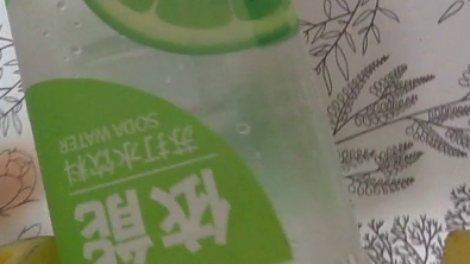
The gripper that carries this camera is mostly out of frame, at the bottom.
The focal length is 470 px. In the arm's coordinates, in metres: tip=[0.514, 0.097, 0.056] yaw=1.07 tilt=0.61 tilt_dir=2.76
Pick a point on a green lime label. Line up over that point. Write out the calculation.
Green lime label: at (158, 212)
Spot straight below the gripper: (254, 255)
Gap right in the picture ≈ -0.014 m
Gap up in the picture ≈ 0.011 m
Picture right, in the arm's axes = (cos(yaw), sin(yaw)) = (cos(1.07), sin(1.07)) = (0.480, 0.877)
Picture up, in the arm's axes = (-sin(yaw), cos(yaw)) = (-0.877, 0.480)
Move = gap right × picture right + gap up × picture up = -0.014 × (0.480, 0.877) + 0.011 × (-0.877, 0.480) = (-0.016, -0.007) m
Goal = tip + move = (0.514, 0.097) + (-0.016, -0.007) = (0.498, 0.090) m
Length of the move = √((-0.016)² + (-0.007)²) = 0.017 m
Lined up to begin with (within 0.02 m)? 0.017 < 0.02, so yes
